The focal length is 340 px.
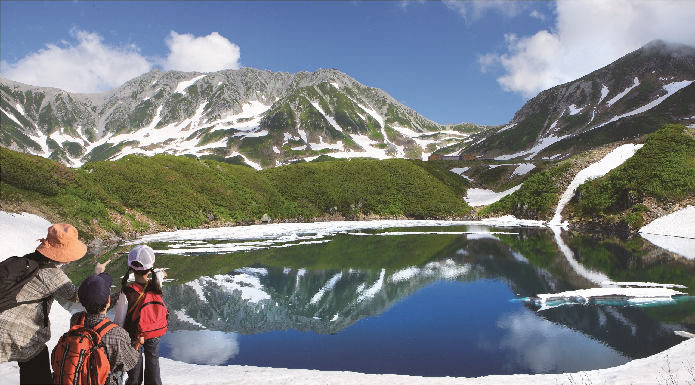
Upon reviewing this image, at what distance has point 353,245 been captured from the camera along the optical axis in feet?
109

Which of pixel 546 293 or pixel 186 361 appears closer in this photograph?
pixel 186 361

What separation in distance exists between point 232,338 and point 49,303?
315 inches

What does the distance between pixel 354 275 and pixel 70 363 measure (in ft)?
59.5

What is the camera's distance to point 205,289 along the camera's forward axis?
1781cm

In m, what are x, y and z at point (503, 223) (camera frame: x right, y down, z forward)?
(25.89, 5.11, 56.25)

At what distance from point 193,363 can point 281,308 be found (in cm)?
565

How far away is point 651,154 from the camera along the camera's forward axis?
151ft

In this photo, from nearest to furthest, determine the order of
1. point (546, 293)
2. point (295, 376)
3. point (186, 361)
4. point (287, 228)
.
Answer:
1. point (295, 376)
2. point (186, 361)
3. point (546, 293)
4. point (287, 228)

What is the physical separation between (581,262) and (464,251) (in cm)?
841

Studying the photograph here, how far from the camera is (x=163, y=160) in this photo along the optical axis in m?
51.7

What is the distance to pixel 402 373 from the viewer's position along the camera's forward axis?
9438 mm

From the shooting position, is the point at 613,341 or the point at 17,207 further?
the point at 17,207

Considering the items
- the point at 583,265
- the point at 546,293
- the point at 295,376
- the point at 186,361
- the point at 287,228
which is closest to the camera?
the point at 295,376

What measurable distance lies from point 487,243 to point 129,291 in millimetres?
33934

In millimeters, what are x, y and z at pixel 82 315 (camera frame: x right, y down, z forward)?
(-3474, 1610, 4438)

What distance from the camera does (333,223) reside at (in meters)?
54.8

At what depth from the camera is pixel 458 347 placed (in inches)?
442

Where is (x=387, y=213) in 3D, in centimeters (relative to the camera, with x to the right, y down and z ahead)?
(738, 394, 6278)

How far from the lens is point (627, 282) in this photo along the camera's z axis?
19.0 m

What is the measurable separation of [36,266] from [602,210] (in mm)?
56081

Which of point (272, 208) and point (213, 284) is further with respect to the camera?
point (272, 208)

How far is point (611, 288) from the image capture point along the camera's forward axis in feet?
58.1
